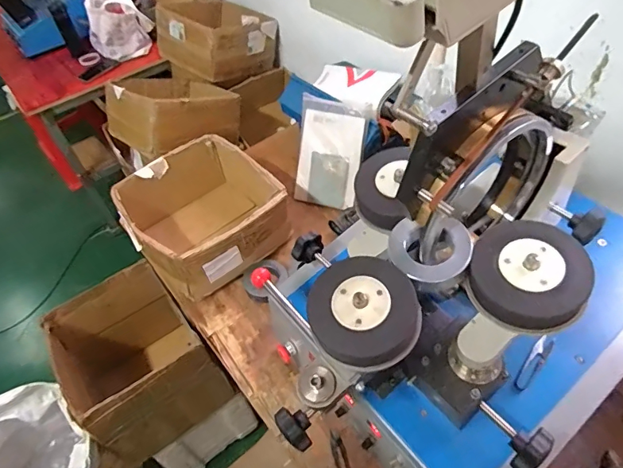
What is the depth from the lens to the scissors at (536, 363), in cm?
67.2
